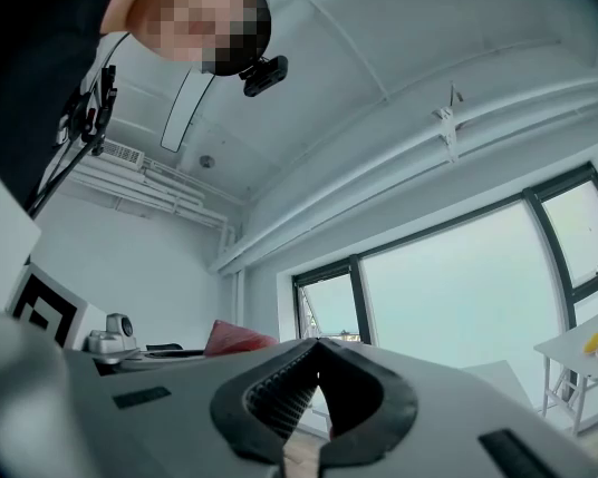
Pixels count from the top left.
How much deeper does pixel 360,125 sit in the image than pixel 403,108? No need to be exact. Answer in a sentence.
Depth difference is 0.3m.

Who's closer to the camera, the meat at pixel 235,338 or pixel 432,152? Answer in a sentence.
The meat at pixel 235,338 is nearer.

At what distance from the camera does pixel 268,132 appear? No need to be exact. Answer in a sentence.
That's 1.8m.

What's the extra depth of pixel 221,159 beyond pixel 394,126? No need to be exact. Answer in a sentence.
Pixel 221,159 is farther by 0.9m.

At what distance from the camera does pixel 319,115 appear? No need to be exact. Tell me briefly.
Somewhere near 1.6m.

